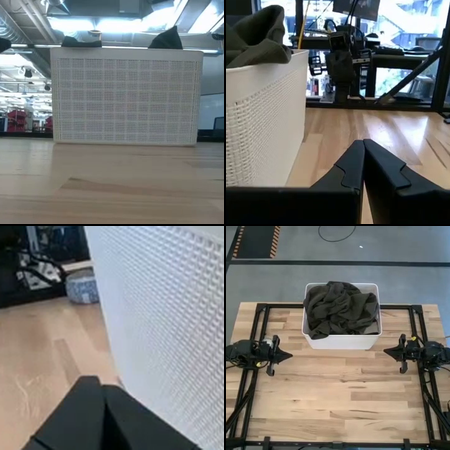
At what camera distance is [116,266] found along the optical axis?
0.34 meters

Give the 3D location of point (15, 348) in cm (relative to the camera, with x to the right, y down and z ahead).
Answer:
(-12.2, 1.3, 59.4)

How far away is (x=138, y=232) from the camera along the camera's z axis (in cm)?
27.3

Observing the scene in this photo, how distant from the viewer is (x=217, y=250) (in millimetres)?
184

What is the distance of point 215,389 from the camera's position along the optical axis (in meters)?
0.23

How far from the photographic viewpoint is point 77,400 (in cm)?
9.4

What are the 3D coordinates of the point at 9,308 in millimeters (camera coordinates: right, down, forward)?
(-159, -46, 733)

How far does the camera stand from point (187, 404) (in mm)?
281

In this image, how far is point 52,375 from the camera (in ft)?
1.69

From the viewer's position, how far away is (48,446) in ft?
0.24

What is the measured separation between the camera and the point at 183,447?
0.250 feet
